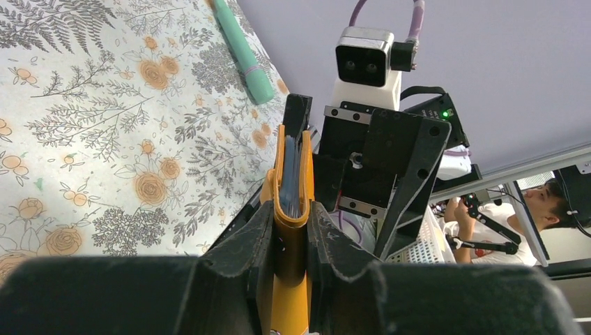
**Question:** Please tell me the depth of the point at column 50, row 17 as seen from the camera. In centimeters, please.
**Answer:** 33.2

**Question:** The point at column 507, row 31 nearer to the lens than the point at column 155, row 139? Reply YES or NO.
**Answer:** NO

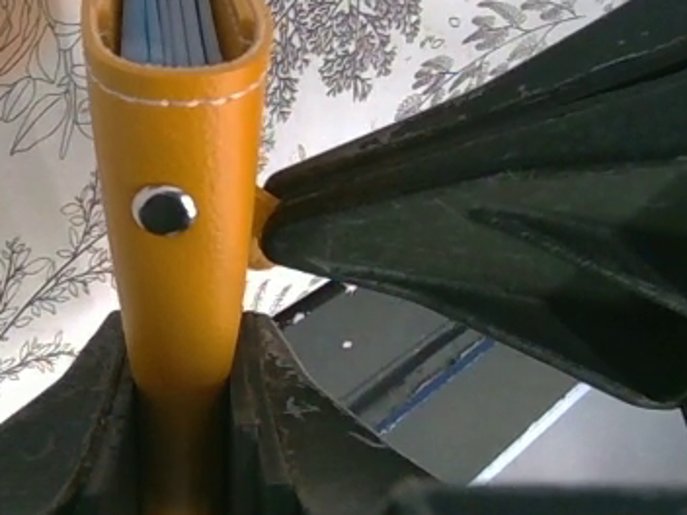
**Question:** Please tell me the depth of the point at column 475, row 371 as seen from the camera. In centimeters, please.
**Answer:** 33.9

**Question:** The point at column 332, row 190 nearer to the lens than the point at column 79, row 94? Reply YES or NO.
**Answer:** YES

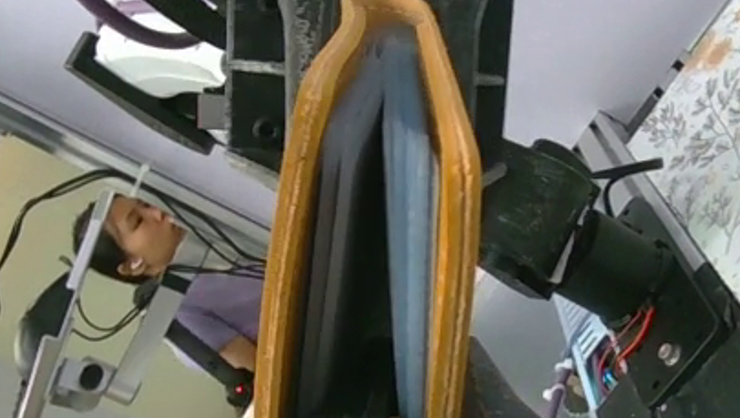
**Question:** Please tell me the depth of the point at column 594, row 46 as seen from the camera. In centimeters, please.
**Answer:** 77.1

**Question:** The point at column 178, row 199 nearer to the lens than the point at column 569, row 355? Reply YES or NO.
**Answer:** NO

